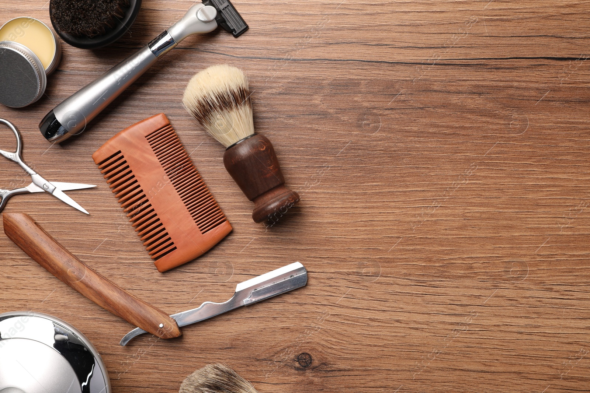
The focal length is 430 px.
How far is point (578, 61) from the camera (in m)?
0.31
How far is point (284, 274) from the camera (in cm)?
31.0
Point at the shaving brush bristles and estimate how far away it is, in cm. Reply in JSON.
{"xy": [221, 103], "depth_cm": 29.4}
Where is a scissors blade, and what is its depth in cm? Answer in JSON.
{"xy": [59, 186], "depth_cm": 32.0}
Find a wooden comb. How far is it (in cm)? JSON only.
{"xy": [162, 192], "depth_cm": 30.8}
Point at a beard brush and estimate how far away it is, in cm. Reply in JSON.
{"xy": [239, 138], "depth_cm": 29.8}
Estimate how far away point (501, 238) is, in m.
0.31
